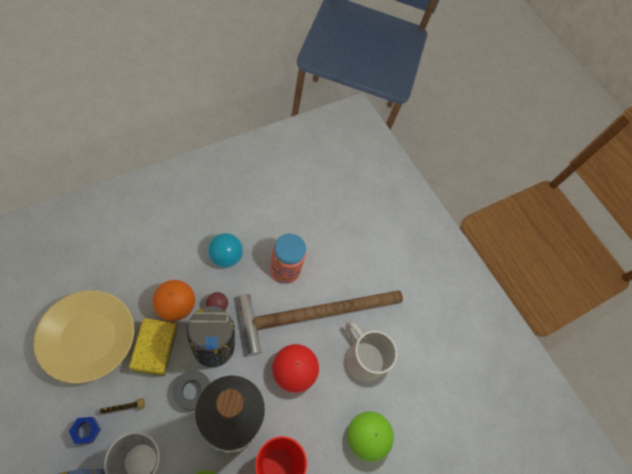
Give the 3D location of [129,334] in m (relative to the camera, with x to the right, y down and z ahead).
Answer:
(-0.324, 0.170, 0.847)

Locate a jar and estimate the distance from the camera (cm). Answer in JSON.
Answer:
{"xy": [287, 258], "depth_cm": 85.6}

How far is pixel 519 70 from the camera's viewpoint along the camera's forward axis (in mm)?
2599

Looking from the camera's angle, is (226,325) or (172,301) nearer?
(226,325)

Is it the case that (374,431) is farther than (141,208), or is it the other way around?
(141,208)

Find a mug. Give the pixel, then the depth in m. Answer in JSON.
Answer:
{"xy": [370, 353], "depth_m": 0.914}

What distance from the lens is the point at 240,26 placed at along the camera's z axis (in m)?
2.43

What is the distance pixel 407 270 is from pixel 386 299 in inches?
3.74

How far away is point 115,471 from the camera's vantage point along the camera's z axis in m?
0.73

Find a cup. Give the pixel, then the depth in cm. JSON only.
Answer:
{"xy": [133, 455], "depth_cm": 78.3}

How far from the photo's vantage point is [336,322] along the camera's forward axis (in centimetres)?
93.4

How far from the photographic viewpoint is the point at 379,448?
78.3 centimetres

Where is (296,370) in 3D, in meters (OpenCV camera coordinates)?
(-0.032, 0.222, 0.810)

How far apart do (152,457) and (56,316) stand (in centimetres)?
29.4

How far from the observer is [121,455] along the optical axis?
76.2 cm

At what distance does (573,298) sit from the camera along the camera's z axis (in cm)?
151.3

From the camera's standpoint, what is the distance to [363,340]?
0.90 metres

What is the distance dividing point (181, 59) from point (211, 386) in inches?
79.53

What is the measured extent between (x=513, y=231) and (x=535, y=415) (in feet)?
2.62

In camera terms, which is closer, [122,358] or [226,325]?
[226,325]

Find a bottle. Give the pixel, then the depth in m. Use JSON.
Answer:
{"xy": [230, 413], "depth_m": 0.546}
